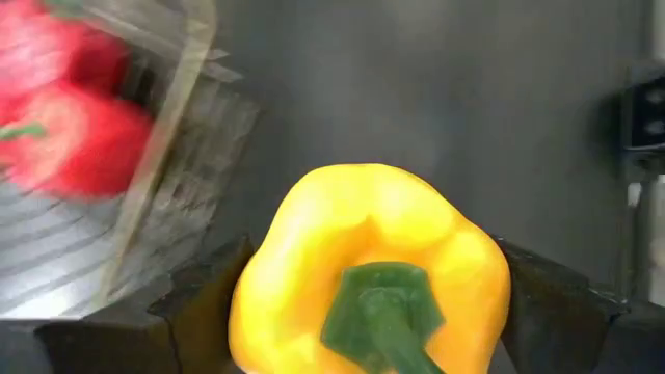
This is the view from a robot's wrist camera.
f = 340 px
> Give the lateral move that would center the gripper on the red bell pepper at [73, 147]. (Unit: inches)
Left 6.6 in
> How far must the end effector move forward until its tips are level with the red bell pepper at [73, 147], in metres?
0.100 m
